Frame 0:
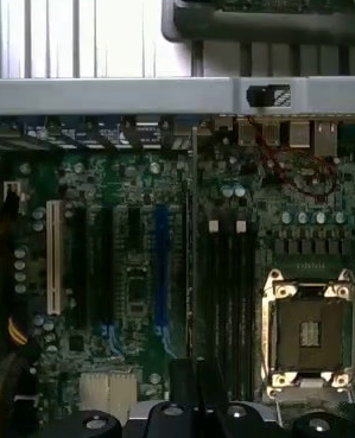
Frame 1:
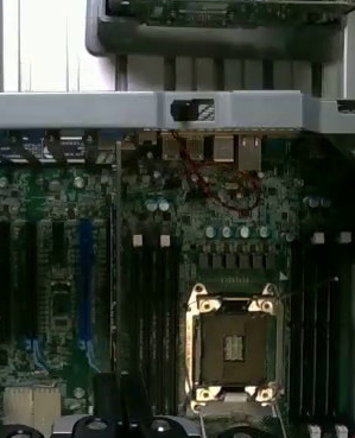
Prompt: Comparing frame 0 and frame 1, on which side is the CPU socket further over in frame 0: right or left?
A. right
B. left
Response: A

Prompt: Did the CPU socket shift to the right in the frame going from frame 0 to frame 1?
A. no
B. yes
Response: A

